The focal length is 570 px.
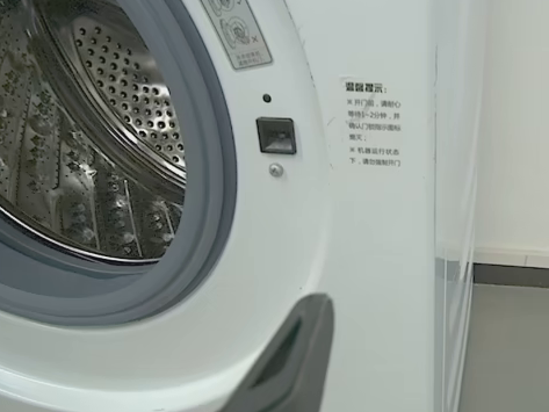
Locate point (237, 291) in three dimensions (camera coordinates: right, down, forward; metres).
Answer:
(-0.027, 0.064, 0.444)

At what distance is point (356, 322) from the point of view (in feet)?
1.28

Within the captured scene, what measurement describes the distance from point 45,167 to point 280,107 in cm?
52.6

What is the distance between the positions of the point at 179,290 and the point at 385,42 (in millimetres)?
249

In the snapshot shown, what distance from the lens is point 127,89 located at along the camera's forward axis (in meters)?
0.88

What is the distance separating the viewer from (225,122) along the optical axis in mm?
384

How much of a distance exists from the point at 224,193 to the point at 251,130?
5.0 cm

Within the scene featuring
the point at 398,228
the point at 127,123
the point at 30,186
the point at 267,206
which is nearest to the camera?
the point at 398,228

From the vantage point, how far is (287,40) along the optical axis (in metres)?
0.34

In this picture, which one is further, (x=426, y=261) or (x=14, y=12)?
(x=14, y=12)

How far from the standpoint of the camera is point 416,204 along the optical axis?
336mm

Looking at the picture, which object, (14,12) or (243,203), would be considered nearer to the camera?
(243,203)

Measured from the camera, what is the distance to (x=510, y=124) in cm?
87.4

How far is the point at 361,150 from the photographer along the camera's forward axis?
1.095ft

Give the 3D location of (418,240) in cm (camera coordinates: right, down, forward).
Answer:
(8.6, 2.0, 34.6)

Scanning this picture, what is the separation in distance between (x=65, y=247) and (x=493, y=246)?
67.9 cm

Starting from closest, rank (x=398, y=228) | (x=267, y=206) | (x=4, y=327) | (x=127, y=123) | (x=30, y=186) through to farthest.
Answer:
(x=398, y=228) → (x=267, y=206) → (x=4, y=327) → (x=30, y=186) → (x=127, y=123)

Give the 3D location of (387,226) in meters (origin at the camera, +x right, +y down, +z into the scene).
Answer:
(0.067, 0.012, 0.349)

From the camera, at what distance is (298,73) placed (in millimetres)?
348

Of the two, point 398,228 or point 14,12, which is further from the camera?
point 14,12

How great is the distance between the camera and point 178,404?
49.8 centimetres

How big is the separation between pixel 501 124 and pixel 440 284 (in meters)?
0.59

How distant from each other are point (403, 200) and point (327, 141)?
0.06 meters
